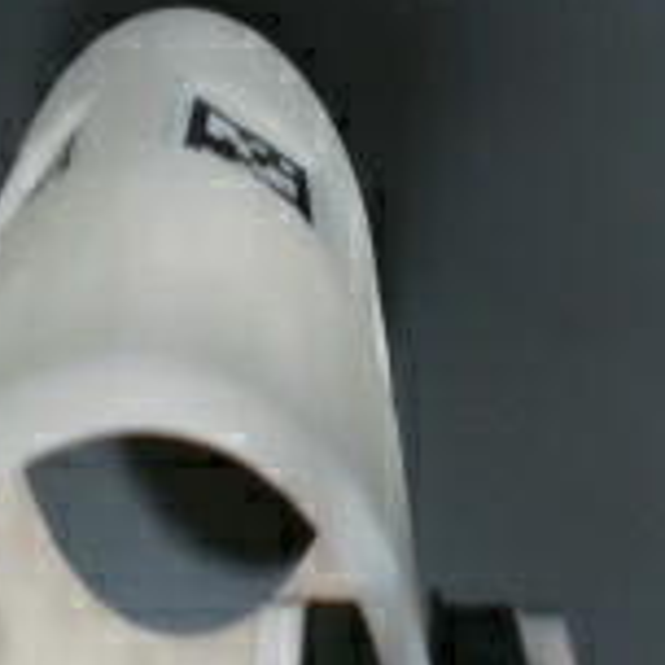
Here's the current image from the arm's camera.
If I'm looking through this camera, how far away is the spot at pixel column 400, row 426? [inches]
6.8 inches or so.
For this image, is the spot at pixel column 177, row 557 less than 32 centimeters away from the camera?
yes
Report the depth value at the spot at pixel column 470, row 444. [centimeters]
Maybe 17.2 centimeters.
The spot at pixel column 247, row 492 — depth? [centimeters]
The camera is 17.6 centimeters from the spot at pixel column 247, row 492.
